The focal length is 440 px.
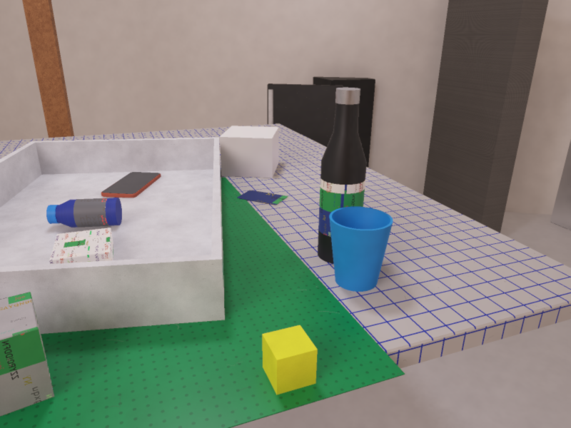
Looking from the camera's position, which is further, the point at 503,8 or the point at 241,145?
the point at 503,8

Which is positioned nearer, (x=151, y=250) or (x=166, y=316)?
(x=166, y=316)

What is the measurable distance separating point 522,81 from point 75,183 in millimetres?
2158

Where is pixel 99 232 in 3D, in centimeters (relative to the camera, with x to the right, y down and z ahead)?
(-26.3, 2.6, 62.7)

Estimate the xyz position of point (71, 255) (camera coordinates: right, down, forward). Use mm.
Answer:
(-272, 52, 561)

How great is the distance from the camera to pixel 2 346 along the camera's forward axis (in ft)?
1.127

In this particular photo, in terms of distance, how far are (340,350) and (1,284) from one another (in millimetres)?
340

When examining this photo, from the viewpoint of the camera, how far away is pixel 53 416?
0.361 meters

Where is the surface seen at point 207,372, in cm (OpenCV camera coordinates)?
(-7.3, 14.7, 41.1)

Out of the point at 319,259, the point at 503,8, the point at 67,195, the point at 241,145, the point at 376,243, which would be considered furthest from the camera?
the point at 503,8

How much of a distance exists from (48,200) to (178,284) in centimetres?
49.5

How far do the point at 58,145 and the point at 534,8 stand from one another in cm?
216.3

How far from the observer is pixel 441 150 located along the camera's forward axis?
2684 mm

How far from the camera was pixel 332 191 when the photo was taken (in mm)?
575

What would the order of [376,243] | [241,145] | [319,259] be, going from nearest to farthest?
[376,243], [319,259], [241,145]

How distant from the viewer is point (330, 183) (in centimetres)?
57.4

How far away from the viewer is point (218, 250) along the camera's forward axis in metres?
0.477

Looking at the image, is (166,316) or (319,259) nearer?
(166,316)

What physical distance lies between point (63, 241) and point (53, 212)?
0.114 metres

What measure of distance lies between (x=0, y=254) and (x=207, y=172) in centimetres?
46.7

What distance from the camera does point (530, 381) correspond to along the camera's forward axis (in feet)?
5.001

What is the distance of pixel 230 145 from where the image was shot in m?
0.959

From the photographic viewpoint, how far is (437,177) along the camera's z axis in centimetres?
274.4
